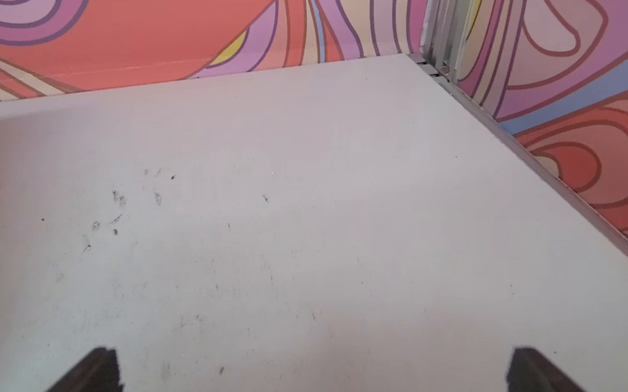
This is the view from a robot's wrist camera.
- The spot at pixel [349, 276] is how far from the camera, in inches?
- 9.9 inches
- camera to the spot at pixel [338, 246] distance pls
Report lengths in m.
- 0.266 meters
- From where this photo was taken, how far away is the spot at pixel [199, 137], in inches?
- 13.5 inches
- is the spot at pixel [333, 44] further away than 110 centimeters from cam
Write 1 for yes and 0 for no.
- 0
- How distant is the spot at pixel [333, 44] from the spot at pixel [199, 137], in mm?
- 215 millimeters
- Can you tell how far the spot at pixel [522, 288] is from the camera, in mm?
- 249 millimeters
